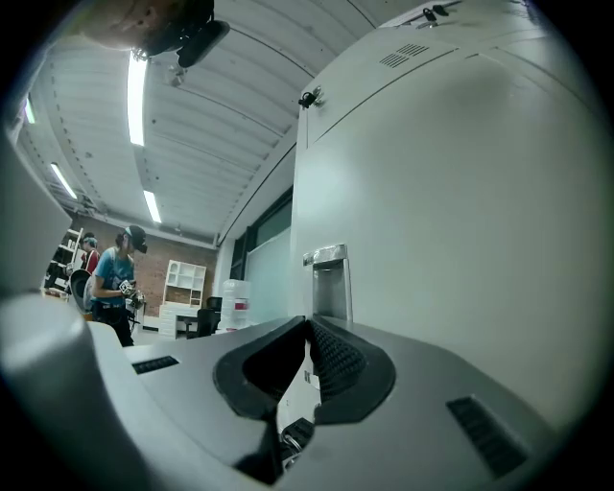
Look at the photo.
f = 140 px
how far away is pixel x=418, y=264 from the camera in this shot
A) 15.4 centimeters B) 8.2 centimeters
B

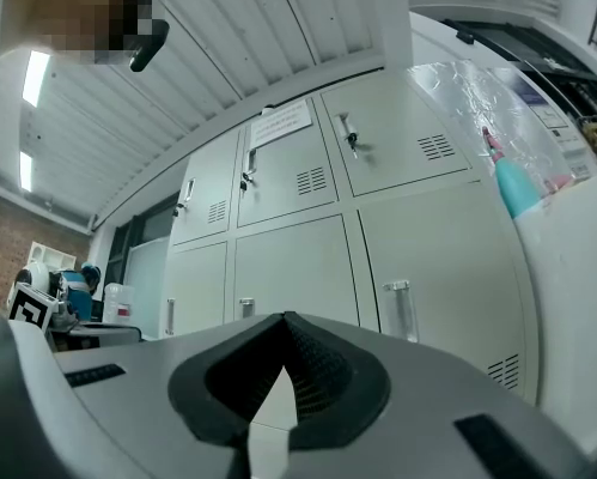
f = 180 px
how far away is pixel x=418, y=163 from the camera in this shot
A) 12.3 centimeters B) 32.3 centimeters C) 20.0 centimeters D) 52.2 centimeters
B

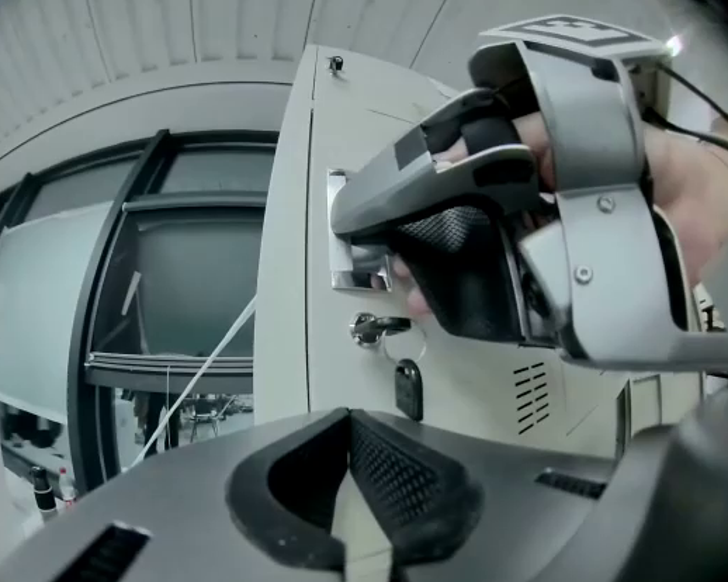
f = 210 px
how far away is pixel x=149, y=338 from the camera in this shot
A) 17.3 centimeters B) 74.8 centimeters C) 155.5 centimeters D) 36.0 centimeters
B

